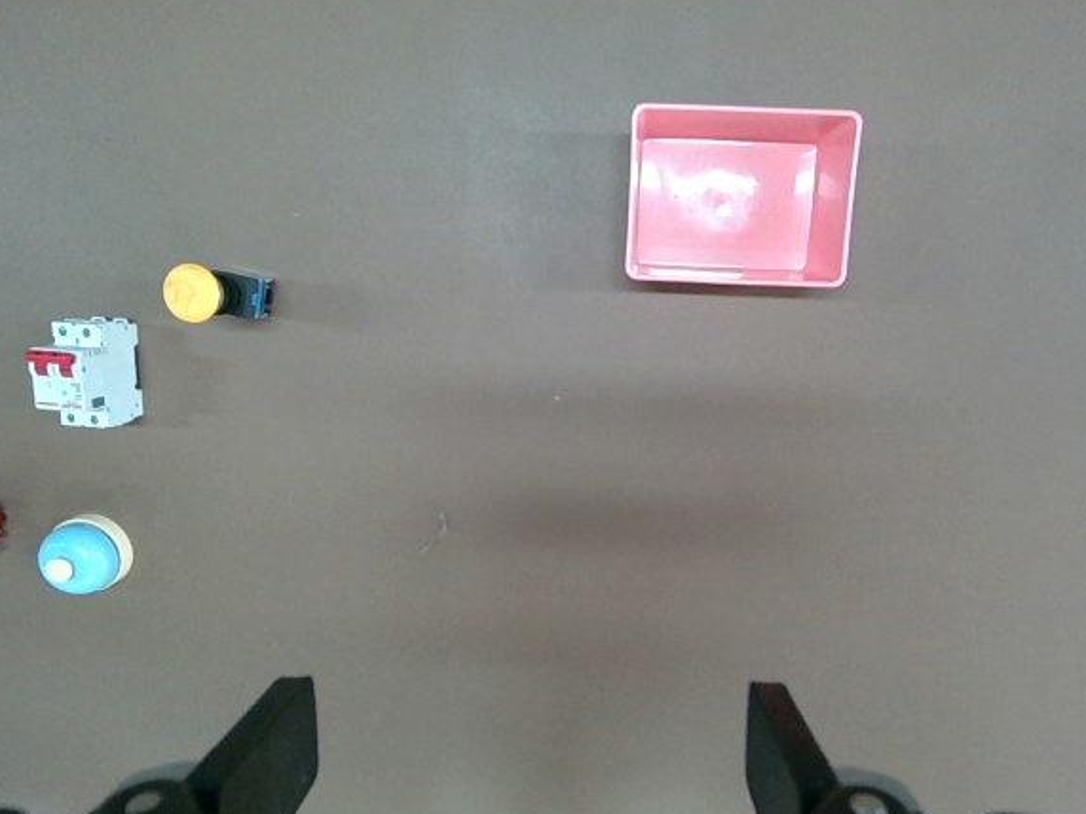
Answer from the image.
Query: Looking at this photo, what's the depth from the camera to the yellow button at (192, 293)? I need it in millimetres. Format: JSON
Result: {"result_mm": 483}
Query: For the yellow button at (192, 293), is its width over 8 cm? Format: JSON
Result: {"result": false}
